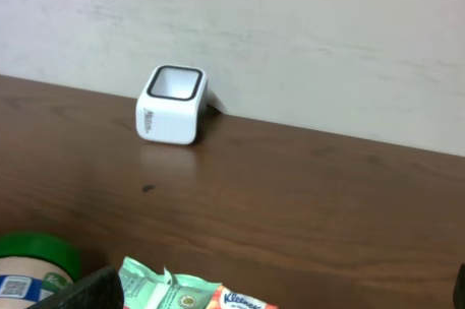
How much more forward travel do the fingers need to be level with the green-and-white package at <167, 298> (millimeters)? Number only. 104
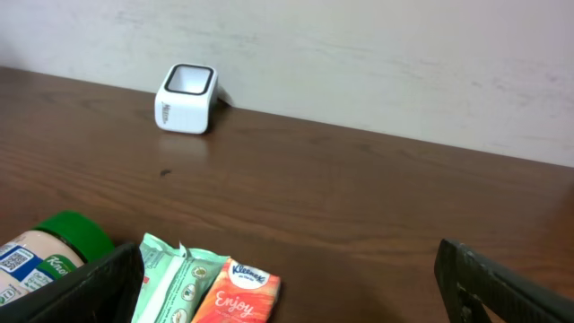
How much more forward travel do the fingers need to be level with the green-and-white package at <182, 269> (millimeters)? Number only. 104
